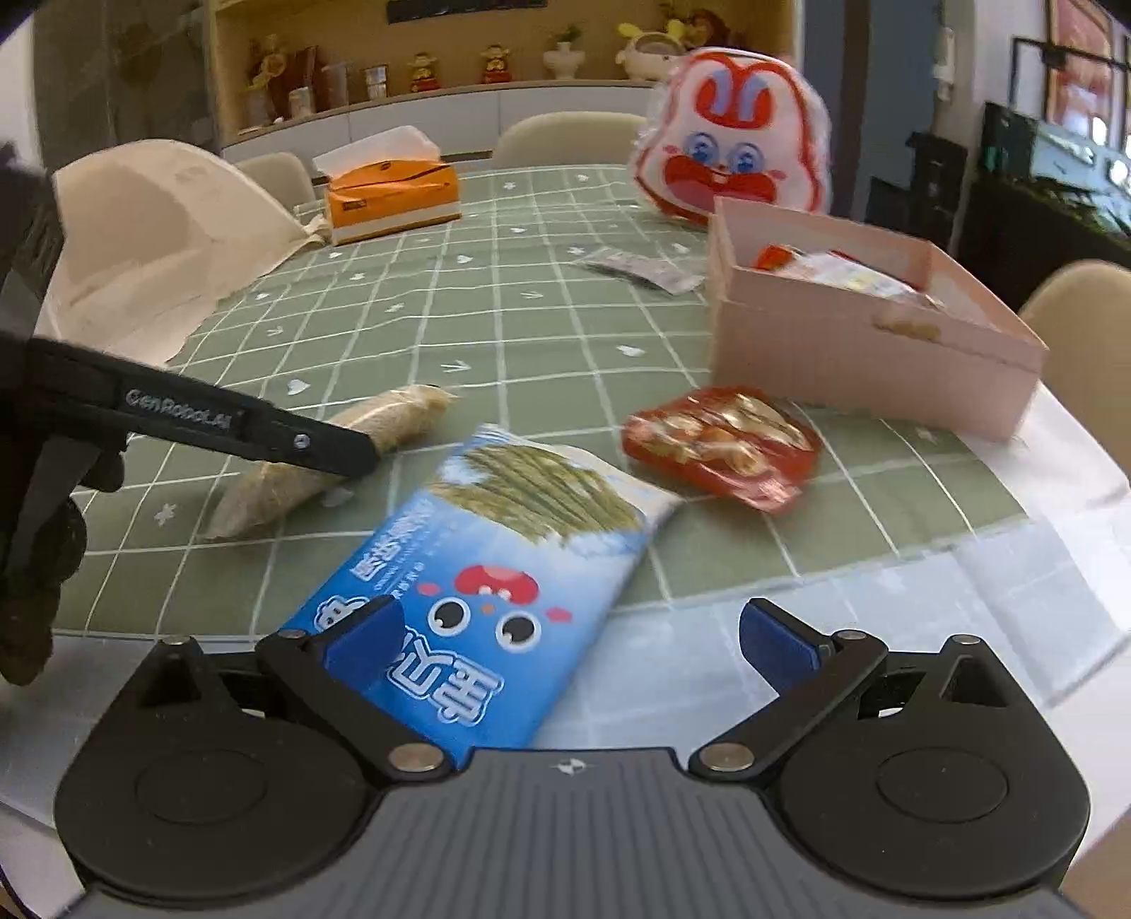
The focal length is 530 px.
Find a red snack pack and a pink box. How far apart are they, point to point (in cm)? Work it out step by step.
Red snack pack: pixel (722, 446), depth ≈ 20.7 cm
Pink box: pixel (870, 354), depth ≈ 23.7 cm
Difference in the image plane ≈ 10.7 cm
Depth difference = 23.7 − 20.7 = 3.0 cm
Straight-line distance = √(difference in the image plane² + depth difference²) = √(10.7² + 3.0²) = 11.1 cm
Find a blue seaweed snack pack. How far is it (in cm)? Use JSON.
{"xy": [495, 573], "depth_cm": 15.7}
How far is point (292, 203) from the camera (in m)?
1.109
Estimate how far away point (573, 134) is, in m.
0.879
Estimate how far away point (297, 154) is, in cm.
114.8
